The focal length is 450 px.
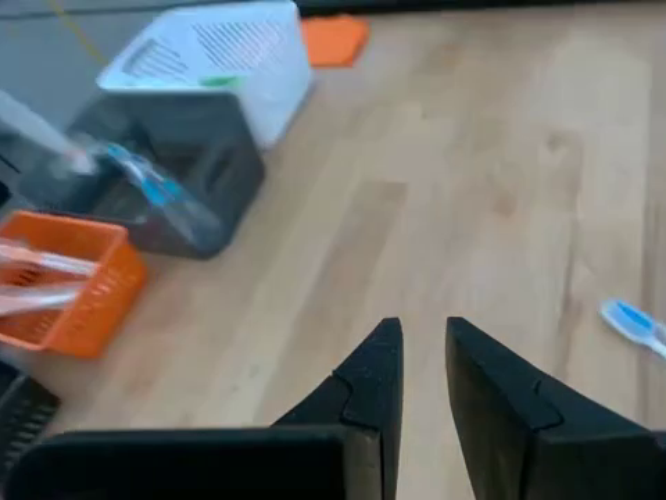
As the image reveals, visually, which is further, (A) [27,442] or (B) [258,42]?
(B) [258,42]

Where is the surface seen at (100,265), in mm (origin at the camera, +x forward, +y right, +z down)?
(377, -184, 13)

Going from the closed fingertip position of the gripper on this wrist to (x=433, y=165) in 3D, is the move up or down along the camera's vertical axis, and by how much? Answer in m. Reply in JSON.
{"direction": "up", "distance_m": 0.097}

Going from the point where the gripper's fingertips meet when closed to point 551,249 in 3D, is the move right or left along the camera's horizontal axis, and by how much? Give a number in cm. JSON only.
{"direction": "right", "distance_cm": 14.2}

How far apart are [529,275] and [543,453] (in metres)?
0.287

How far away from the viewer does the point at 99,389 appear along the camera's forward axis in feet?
1.239

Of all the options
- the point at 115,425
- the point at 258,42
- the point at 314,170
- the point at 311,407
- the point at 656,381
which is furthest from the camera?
the point at 258,42

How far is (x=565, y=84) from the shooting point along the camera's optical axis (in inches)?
16.38

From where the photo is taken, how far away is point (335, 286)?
14.31 inches

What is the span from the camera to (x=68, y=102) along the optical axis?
2704 mm

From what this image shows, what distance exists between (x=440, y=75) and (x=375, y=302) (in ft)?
0.921

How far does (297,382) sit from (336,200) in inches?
6.73

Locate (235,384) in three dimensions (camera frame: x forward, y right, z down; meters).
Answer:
(0.341, -0.072, 0.100)

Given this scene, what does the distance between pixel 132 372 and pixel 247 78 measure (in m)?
0.273

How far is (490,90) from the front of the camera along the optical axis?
0.442 meters

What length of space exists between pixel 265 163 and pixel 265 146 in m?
0.019

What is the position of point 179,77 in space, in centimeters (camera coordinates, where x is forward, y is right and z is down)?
(58.0, -18.9, -21.5)

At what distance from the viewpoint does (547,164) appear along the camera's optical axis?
36.7cm

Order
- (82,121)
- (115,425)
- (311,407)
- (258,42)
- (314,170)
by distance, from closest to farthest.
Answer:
(311,407), (115,425), (314,170), (82,121), (258,42)

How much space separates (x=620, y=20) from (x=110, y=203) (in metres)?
0.585

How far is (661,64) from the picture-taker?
39.3cm

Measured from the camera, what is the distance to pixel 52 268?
429 millimetres

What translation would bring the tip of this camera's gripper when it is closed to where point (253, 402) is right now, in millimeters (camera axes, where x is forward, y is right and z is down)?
(220, -78, 89)

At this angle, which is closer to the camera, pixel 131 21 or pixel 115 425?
pixel 115 425

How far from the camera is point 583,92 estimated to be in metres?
0.402

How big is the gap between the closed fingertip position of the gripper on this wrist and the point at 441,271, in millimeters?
241

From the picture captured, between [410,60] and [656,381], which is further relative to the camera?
[410,60]
